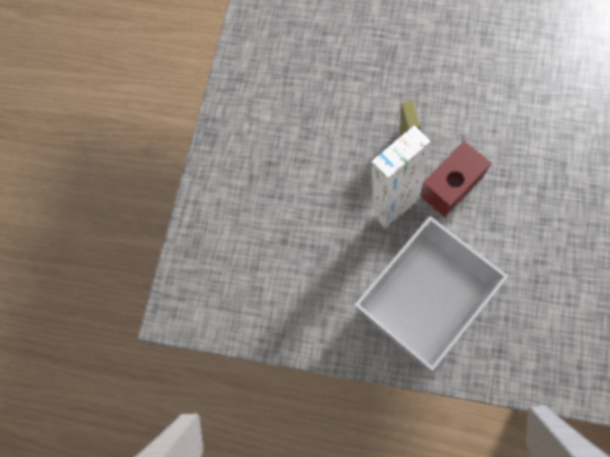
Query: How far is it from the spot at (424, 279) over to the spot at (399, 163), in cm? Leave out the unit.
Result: 16
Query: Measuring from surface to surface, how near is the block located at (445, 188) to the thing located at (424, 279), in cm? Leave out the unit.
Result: 3
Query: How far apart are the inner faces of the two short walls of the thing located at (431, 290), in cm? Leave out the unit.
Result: 11
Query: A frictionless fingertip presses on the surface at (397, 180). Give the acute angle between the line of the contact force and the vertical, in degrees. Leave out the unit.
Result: 89
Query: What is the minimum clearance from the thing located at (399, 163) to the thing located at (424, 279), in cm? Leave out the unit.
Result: 3
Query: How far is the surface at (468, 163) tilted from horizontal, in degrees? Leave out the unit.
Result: 0
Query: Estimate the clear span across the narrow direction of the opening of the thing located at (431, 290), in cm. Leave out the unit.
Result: 9
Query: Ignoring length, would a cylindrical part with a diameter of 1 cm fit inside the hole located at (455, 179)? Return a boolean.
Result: true
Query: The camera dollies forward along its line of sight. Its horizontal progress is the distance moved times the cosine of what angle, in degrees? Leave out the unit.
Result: 71
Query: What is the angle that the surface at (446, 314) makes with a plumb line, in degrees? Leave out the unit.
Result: 90
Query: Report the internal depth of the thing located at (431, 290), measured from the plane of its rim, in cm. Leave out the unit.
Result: 6
